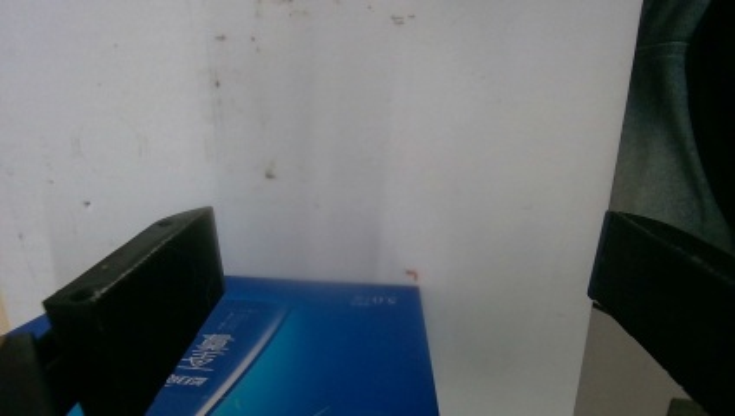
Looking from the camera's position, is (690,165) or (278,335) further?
(690,165)

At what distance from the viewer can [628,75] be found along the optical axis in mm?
260

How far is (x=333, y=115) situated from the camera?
0.906 feet

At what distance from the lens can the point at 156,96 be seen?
0.279m

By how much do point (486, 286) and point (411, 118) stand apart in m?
0.146

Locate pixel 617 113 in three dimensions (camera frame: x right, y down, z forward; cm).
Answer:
(17.8, -6.8, 26.7)

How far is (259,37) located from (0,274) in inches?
12.04

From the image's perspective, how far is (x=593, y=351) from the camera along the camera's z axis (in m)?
0.346

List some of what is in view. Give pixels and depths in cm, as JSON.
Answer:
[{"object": "carton", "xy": [330, 354], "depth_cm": 21.2}]

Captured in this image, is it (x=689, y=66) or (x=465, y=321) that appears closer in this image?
(x=465, y=321)

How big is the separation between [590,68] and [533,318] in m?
0.194

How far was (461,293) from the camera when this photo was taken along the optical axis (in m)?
0.305

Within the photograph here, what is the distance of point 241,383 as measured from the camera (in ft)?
0.610

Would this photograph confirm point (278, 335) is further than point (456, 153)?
No

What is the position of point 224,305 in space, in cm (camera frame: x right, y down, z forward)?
(-9.9, 6.7, 25.9)

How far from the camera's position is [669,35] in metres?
0.344

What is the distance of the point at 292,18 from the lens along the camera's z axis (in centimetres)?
26.2

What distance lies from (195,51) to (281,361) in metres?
0.222
